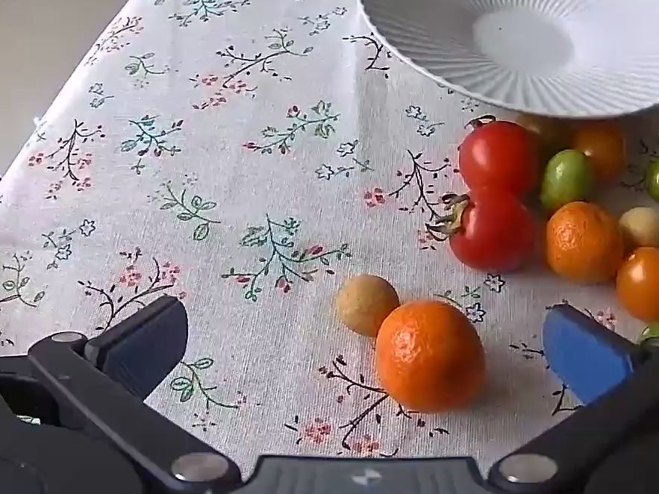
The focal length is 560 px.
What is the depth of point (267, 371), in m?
0.209
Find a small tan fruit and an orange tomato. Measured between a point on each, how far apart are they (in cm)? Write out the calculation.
Small tan fruit: at (363, 301), depth: about 20.8 cm
Orange tomato: at (649, 278), depth: about 20.6 cm
Offset across the image: about 11.8 cm
Depth offset = 20.8 - 20.6 = 0.2 cm
Straight-line distance = sqrt(offset across the image^2 + depth offset^2) = sqrt(11.8^2 + 0.2^2) = 11.8 cm
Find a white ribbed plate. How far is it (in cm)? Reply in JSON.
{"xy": [521, 16], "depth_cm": 34.2}
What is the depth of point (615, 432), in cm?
6.4
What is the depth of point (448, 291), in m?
0.232
